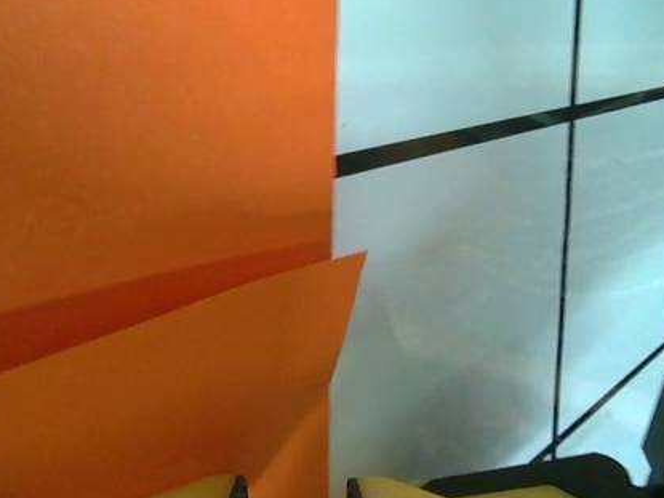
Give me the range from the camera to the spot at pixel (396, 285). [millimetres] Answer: Around 128 millimetres
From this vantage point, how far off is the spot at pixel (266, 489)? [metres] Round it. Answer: Around 0.11 metres
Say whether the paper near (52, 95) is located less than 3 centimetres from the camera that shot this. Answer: No
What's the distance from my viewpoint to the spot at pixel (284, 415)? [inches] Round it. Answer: Around 4 inches
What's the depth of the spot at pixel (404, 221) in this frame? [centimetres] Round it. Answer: Around 13 centimetres
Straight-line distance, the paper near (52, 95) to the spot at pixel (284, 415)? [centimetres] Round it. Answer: Around 6 centimetres
